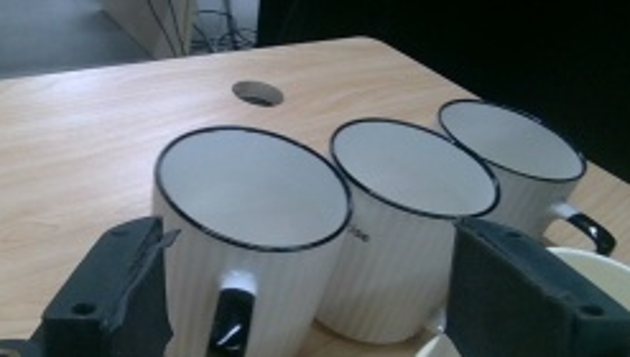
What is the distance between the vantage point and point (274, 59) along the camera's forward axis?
1.951 feet

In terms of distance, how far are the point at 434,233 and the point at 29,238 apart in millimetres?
222

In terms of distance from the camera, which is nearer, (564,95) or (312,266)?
(312,266)

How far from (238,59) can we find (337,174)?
13.66 inches

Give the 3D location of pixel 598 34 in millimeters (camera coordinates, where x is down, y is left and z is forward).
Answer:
(-298, -586, 1260)

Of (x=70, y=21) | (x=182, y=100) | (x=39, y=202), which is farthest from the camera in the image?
(x=70, y=21)

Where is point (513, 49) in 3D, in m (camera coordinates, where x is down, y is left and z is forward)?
(-0.304, -0.468, 1.413)

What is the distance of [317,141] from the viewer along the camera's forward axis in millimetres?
477

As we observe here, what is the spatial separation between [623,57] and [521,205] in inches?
42.71

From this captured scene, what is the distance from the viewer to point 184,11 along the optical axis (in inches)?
67.19

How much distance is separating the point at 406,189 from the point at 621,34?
110.6 centimetres

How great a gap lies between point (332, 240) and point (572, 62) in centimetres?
125.3

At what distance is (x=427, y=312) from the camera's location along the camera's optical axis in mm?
293

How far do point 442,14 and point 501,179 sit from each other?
1333mm

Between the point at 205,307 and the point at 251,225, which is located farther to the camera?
the point at 251,225

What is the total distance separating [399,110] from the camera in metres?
0.568

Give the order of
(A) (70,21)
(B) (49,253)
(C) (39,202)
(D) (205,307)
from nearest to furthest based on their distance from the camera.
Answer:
(D) (205,307) → (B) (49,253) → (C) (39,202) → (A) (70,21)

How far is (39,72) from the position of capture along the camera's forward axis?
5.224 ft

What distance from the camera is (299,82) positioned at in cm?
56.6

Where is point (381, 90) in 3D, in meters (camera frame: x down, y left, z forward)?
(-0.091, -0.067, 0.599)

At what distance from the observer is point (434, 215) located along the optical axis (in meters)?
0.249

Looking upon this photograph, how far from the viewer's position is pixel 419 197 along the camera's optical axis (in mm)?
320
